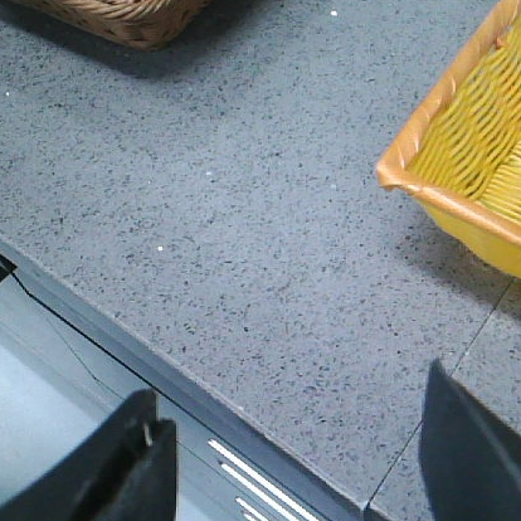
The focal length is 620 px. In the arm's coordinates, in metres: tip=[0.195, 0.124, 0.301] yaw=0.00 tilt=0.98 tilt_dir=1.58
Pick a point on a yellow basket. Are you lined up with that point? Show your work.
Yellow basket: pixel (485, 152)
Going straight down, the gripper lands: below the image
Gap right in the image ≈ 0.107 m
Gap up in the image ≈ 0.212 m
Image right, in the arm's axes = (cos(yaw), sin(yaw)) = (cos(0.00), sin(0.00)) = (1.000, 0.000)
Image up, in the arm's axes = (-sin(yaw), cos(yaw)) = (0.000, 1.000)
Move = gap right × image right + gap up × image up = 0.107 × (1.000, 0.000) + 0.212 × (0.000, 1.000) = (0.107, 0.212) m
Goal = tip + move = (0.195, 0.124) + (0.107, 0.212) = (0.302, 0.336) m
Distance to move = √(0.107² + 0.212²) = 0.237 m
Lined up (within 0.02 m)? 0.237 ≥ 0.02, so no
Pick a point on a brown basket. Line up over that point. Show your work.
Brown basket: pixel (136, 10)
Going straight down, the gripper lands: below the image
Gap right in the image ≈ -0.096 m
Gap up in the image ≈ 0.310 m
Image right, in the arm's axes = (cos(yaw), sin(yaw)) = (cos(0.00), sin(0.00)) = (1.000, 0.000)
Image up, in the arm's axes = (-sin(yaw), cos(yaw)) = (0.000, 1.000)
Move = gap right × image right + gap up × image up = -0.096 × (1.000, 0.000) + 0.310 × (0.000, 1.000) = (-0.096, 0.310) m
Goal = tip + move = (0.195, 0.124) + (-0.096, 0.310) = (0.099, 0.434) m
Distance to move = √((-0.096)² + 0.310²) = 0.325 m
Already lined up (within 0.02 m)? 0.325 ≥ 0.02, so no
